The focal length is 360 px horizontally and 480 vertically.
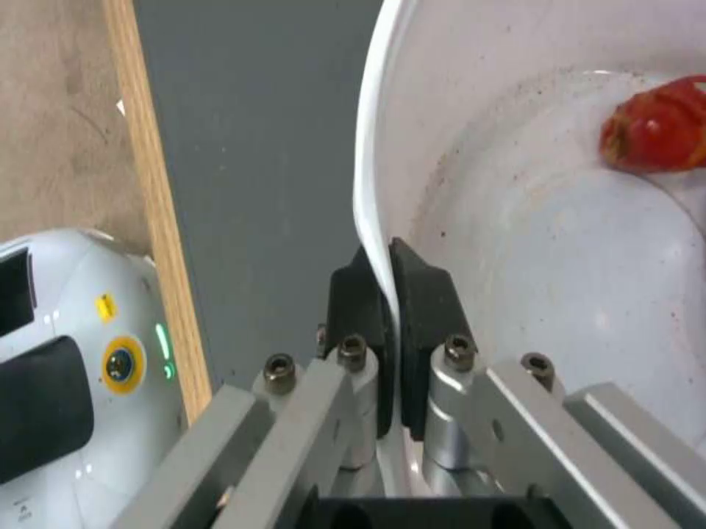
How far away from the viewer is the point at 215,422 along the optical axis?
0.242 feet

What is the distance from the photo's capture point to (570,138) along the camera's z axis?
0.18 metres

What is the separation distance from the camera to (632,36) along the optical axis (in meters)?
0.17

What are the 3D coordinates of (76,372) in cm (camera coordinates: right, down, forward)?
(-53.3, 15.7, 67.7)

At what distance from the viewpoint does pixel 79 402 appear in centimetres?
67.0

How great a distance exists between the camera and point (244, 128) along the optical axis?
0.19 meters

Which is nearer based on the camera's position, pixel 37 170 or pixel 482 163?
pixel 482 163

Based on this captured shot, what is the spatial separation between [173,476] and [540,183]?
7.23 inches

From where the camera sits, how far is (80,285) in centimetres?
71.3

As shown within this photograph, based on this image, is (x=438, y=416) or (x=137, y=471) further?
(x=137, y=471)

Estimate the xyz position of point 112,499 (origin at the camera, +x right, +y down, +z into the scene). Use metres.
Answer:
(-0.461, 0.338, 0.674)

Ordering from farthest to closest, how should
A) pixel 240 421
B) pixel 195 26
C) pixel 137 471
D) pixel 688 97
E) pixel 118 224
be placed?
pixel 118 224 > pixel 137 471 > pixel 195 26 > pixel 688 97 > pixel 240 421

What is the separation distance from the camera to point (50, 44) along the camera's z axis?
3.348 feet

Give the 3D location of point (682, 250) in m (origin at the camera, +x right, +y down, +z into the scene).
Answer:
(0.162, -0.005, 0.175)

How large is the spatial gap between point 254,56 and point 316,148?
0.170ft

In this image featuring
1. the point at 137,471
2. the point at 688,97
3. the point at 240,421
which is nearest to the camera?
the point at 240,421

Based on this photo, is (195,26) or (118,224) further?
(118,224)

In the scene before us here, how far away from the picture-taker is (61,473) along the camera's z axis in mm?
671

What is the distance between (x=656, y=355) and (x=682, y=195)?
0.06m

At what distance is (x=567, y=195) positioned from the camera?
18.0 centimetres

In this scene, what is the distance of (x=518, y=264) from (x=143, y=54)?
21.9 centimetres

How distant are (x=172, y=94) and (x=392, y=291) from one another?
0.515ft

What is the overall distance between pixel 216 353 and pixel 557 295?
174 millimetres
